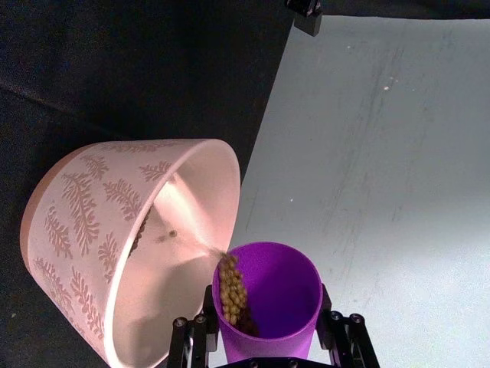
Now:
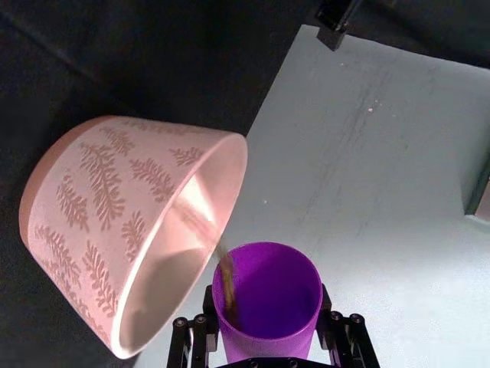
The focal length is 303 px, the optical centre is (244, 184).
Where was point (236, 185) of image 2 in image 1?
[233, 190]
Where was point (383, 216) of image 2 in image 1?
[417, 197]
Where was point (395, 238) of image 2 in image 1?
[435, 218]
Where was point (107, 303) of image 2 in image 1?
[96, 326]
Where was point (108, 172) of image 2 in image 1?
[85, 199]
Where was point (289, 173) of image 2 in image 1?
[310, 168]
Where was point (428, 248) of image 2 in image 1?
[474, 224]
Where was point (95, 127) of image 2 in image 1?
[77, 157]
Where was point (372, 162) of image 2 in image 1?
[396, 142]
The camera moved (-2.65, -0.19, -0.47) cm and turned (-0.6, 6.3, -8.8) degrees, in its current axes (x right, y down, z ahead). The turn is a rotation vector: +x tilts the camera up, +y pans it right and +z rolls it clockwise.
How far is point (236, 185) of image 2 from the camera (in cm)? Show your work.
Match in image 1: (233, 190)
Lens distortion: small
Without the rotation = (233, 190) rotated by (0.6, -6.3, 8.8) degrees = (199, 183)
Disparity in x = 199 - 236 = -37 px
Pixels from centre = 199 - 244 = -45 px
Depth = (focal length * move right - pixels from centre * move ahead) / disparity = (303 * (-2.65) - (-45) * (-0.47)) / (-37) = (-802.95 - 21.15) / (-37) = -824.1 / (-37) = 22.3 cm
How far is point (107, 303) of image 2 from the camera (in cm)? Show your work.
Match in image 1: (96, 326)
Lens distortion: small
Without the rotation = (96, 326) rotated by (0.6, -6.3, 8.8) degrees = (31, 303)
Disparity in x = 31 - 107 = -76 px
Pixels from centre = 31 - 244 = -213 px
Depth = (focal length * move right - pixels from centre * move ahead) / disparity = (303 * (-2.65) - (-213) * (-0.47)) / (-76) = (-802.95 - 100.11) / (-76) = -903.06 / (-76) = 11.9 cm
